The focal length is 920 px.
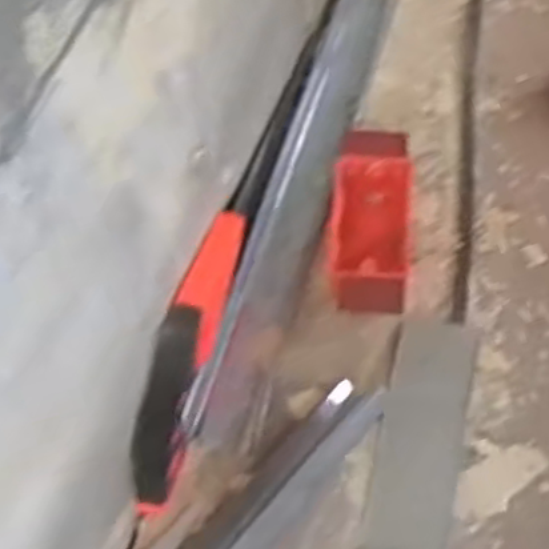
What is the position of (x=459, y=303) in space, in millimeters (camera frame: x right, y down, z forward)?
(137, 21, 670)

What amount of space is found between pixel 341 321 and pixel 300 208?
0.346 ft

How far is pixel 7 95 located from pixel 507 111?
485mm

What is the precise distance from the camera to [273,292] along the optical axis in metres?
0.70

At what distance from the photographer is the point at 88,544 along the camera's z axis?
55.9cm

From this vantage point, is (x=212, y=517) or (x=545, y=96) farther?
(x=545, y=96)

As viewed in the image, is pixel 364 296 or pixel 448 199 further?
pixel 448 199

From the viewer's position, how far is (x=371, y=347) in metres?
0.66

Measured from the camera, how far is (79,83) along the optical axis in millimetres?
430

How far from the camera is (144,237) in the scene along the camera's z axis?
0.54 meters

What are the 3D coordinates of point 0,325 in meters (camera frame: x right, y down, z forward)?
(-0.118, 0.022, 0.414)

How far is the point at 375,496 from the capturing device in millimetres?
610

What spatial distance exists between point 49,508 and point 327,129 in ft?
1.27

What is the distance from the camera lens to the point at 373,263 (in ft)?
2.14

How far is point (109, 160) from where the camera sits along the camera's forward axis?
0.48 m

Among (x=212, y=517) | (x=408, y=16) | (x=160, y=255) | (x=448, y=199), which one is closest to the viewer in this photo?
(x=160, y=255)

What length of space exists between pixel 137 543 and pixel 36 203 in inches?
11.35

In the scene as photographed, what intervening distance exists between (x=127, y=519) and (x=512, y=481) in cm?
25.2

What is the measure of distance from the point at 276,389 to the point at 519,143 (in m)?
0.29

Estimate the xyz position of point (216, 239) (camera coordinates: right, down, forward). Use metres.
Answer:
(-0.039, -0.025, 0.637)

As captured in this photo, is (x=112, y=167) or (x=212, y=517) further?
(x=212, y=517)

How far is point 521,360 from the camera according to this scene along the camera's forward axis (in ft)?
2.12

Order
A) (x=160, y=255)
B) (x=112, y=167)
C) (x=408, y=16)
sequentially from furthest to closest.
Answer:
(x=408, y=16) > (x=160, y=255) > (x=112, y=167)
